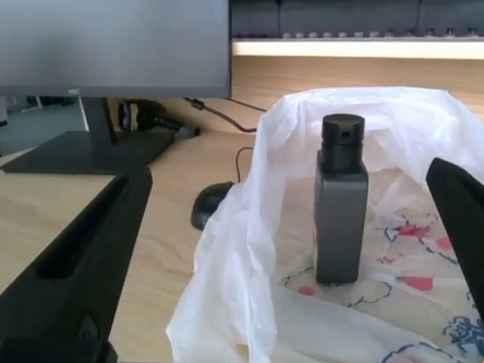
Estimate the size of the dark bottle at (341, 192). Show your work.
True size ≈ 14.3 cm
Edge pixels: (337, 282), (345, 114)
Size in the image = √((345 − 337)² + (282 − 114)²) = 168 px
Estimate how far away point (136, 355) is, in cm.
25.2
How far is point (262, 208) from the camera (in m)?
0.29
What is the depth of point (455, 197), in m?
0.11
